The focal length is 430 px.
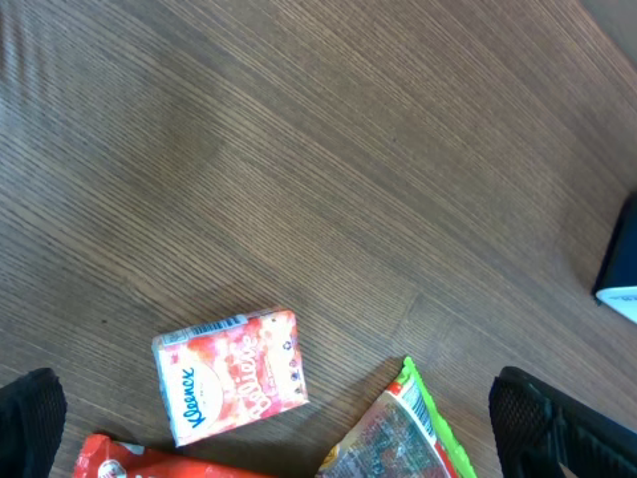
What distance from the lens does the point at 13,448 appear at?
7.4 cm

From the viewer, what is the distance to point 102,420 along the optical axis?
21.6 cm

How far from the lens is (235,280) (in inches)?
9.72

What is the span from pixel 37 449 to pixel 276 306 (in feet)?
0.59

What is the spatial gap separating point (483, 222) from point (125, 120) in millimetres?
252

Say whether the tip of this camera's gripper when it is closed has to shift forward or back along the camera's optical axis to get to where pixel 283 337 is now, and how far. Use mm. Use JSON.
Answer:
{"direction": "forward", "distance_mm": 134}

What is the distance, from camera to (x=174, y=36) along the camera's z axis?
0.23 meters

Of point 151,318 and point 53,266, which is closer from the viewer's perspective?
point 53,266

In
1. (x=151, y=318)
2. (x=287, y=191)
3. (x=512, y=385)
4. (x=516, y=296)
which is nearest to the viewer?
(x=512, y=385)

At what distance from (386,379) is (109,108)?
236mm

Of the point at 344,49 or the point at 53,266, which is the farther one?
the point at 344,49

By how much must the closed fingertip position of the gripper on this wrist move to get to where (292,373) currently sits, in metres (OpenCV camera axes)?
(-0.004, 0.038, 0.134)

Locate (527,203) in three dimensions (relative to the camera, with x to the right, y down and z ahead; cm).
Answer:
(15.9, -2.7, 34.5)

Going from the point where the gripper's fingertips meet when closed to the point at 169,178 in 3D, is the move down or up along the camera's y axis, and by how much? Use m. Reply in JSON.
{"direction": "up", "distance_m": 0.067}

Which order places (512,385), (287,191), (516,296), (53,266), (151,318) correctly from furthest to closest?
(516,296) → (287,191) → (151,318) → (53,266) → (512,385)

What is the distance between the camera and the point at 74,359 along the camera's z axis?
8.27 inches

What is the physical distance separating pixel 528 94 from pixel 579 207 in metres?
0.10

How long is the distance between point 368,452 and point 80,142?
243 millimetres

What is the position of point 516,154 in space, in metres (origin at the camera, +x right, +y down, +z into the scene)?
(0.150, -0.064, 0.340)

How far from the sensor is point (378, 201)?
0.29 metres

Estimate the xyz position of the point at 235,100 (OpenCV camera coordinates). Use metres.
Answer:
(-0.049, -0.081, 0.248)

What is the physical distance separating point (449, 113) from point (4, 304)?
298 mm

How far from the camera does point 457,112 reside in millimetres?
317

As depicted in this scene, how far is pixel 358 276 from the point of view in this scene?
0.28 meters

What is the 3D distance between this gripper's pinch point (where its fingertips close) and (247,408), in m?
0.14

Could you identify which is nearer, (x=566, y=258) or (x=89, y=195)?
(x=89, y=195)

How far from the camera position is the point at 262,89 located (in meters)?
0.26
